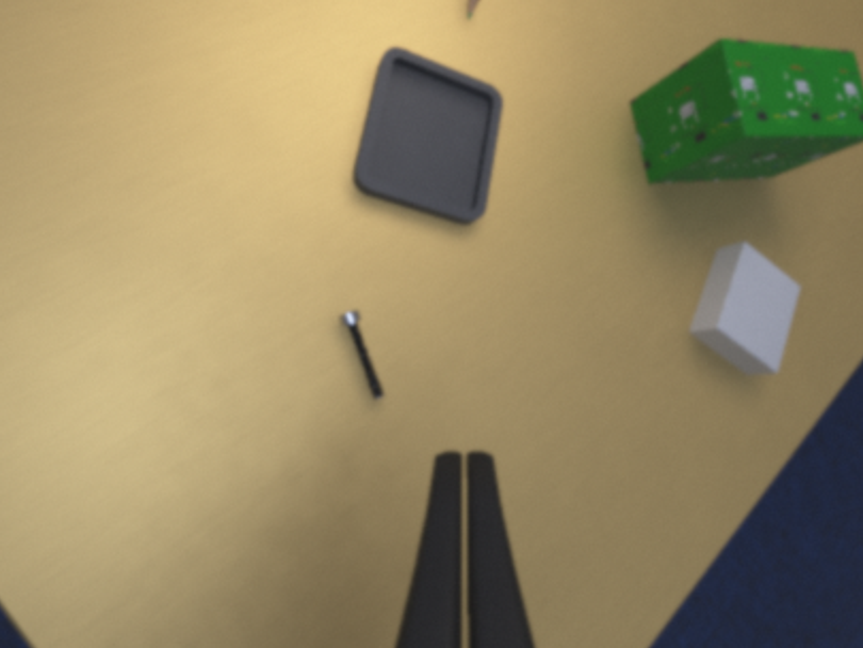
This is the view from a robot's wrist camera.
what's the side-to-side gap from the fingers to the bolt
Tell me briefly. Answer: Probably 5.8 cm to the left.
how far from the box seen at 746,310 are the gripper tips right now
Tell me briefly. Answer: I'd put it at 36.7 cm.
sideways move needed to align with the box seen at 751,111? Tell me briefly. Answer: About 19.3 cm to the right.
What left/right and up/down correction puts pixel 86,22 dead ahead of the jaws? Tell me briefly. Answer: Adjust 20.9 cm to the left and 6.9 cm up.
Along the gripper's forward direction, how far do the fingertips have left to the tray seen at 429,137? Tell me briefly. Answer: 28.1 cm ahead.
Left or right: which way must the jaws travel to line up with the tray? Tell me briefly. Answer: Left, I think.
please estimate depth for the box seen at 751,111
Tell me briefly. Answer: 38.7 cm from the camera.
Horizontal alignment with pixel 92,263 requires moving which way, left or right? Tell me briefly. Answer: Left, as far as I can tell.
